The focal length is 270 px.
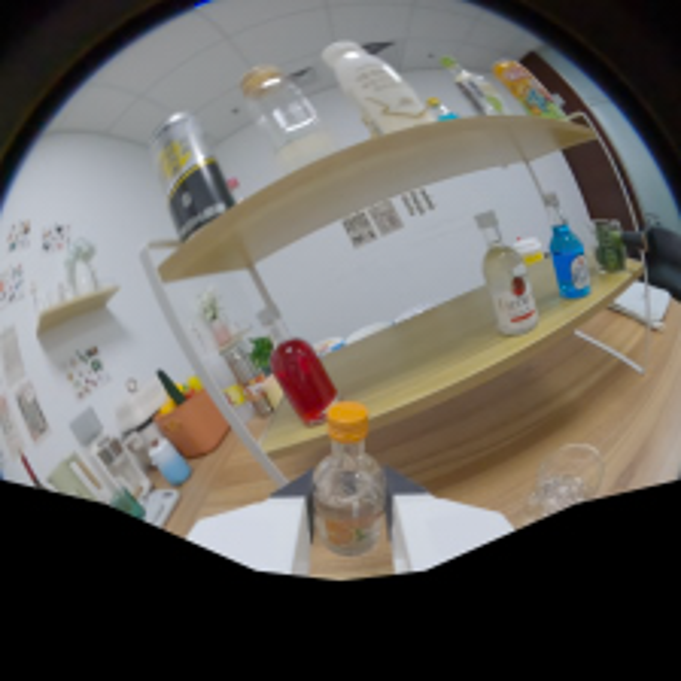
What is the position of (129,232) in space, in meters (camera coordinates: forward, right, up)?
(0.930, -1.081, 0.563)

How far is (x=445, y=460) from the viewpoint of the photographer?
29.5 centimetres

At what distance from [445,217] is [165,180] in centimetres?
206.4

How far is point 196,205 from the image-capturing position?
15.2cm

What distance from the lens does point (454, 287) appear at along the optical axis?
194.0cm

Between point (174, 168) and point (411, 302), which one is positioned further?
point (411, 302)

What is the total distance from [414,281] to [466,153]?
1.851 metres

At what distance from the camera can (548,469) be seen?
5.39 inches

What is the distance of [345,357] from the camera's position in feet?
1.090

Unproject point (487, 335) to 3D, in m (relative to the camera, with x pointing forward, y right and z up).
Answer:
(0.205, 0.127, 0.006)

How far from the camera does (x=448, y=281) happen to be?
1929 mm

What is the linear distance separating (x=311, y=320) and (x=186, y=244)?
6.390 ft

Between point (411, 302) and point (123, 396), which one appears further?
point (411, 302)

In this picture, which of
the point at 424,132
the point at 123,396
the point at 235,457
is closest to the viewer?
the point at 424,132

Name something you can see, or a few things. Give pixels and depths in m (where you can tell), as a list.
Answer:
- small orange-capped bottle [348, 490]: 0.096 m
- glass [563, 478]

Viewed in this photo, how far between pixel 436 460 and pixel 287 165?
353 mm

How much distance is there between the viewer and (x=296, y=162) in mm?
153

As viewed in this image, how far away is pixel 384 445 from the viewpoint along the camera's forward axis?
14.94 inches
